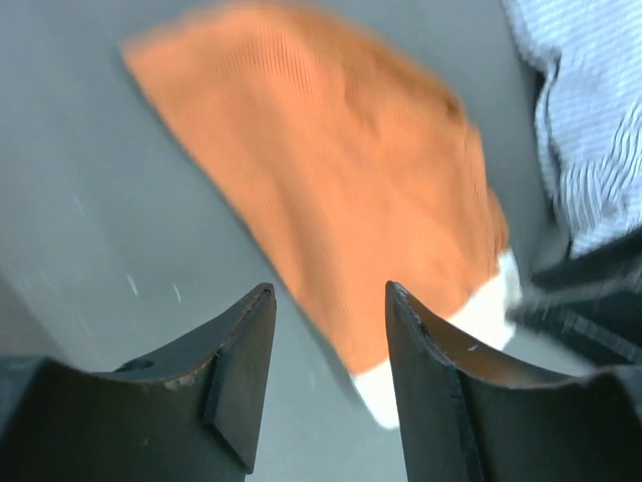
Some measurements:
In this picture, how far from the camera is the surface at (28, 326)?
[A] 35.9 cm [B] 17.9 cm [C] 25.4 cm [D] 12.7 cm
[B] 17.9 cm

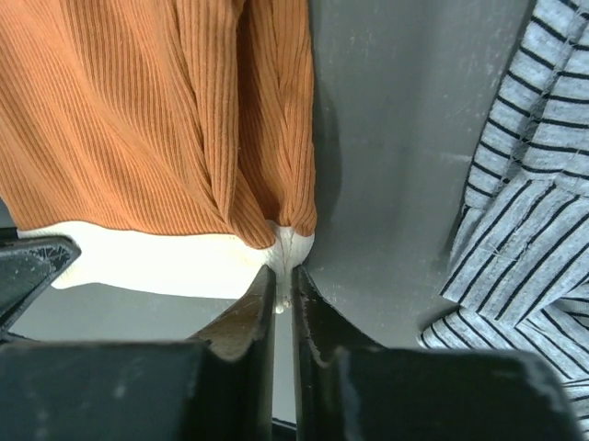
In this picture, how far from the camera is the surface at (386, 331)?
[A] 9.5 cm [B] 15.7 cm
[B] 15.7 cm

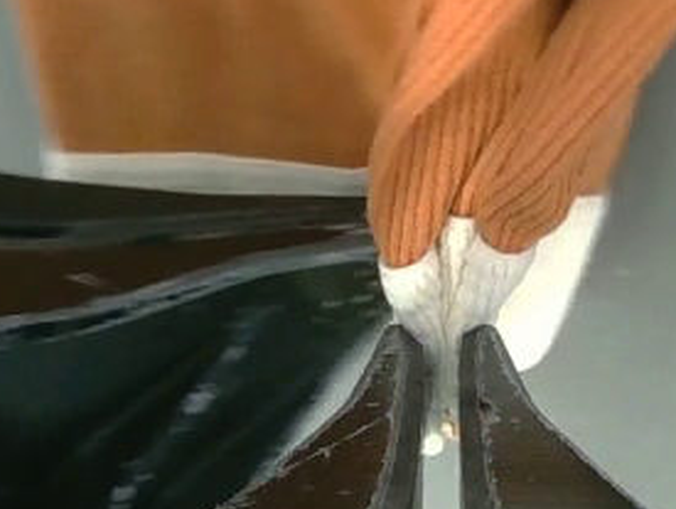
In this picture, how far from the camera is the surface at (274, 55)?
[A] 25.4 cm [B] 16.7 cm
[B] 16.7 cm

